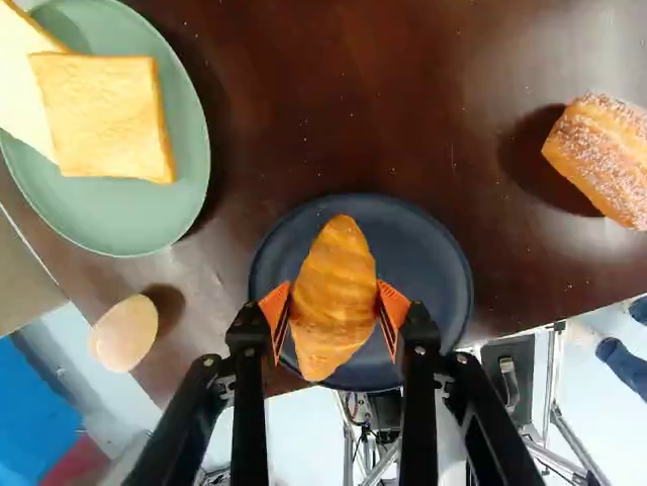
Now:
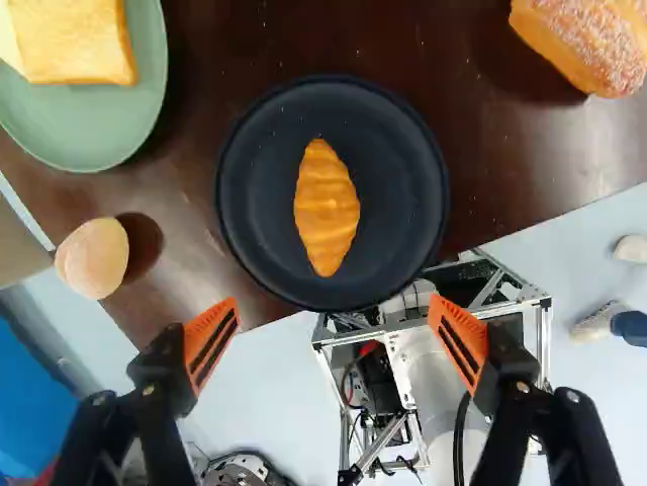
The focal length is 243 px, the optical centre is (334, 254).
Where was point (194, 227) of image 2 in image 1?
[223, 305]
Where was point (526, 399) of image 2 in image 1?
on the gripper
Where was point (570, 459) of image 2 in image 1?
on the gripper
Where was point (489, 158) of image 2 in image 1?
[513, 263]
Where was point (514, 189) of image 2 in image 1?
[534, 291]
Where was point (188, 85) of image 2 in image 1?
[227, 181]
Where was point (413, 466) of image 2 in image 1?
hidden
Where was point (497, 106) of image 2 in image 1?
[523, 220]
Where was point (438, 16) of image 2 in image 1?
[473, 139]
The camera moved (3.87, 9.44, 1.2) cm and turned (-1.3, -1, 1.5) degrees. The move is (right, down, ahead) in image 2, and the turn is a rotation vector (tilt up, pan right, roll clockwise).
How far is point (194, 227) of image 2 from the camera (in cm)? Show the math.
In image 1: (223, 305)
Lens distortion: small
With the camera's turn undone = (223, 305) rotated by (1.3, 1, -1.5) degrees = (230, 302)
Shift in y = 302 − 227 = 75 px
Pixels from centre = 302 − 254 = 48 px
Depth = (focal length × move down − pixels from centre × move ahead) / shift = (243 × 9.44 − 48 × 1.2) / 75 = (2293.92 − 57.6) / 75 = 2236.32 / 75 = 29.8 cm
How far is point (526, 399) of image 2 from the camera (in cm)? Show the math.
In image 1: it moves with the camera, so can't triangulate
Depth by eye ≈ 9.8 cm
